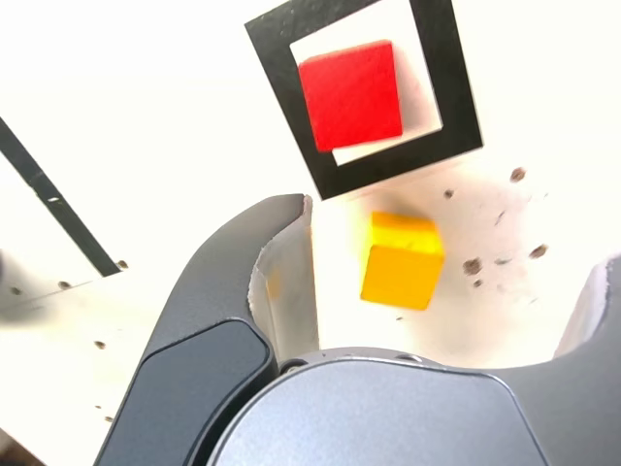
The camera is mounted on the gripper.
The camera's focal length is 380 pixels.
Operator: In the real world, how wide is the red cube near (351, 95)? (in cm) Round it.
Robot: 4 centimeters
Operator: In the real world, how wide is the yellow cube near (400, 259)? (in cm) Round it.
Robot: 4 centimeters
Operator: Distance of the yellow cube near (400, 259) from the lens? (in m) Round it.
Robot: 0.20 meters
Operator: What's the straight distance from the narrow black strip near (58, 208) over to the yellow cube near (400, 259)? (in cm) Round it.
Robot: 24 centimeters
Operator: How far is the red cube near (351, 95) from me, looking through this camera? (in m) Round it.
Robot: 0.17 meters
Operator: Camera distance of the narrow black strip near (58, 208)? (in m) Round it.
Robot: 0.27 meters
